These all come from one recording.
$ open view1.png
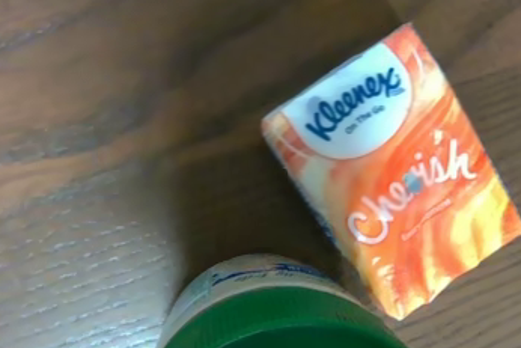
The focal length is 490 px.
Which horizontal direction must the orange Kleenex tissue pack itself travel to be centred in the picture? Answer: left
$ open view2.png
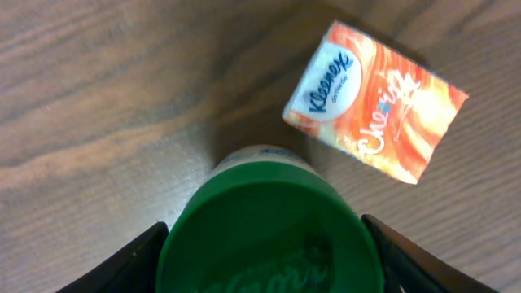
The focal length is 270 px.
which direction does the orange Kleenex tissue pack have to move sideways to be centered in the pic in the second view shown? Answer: left
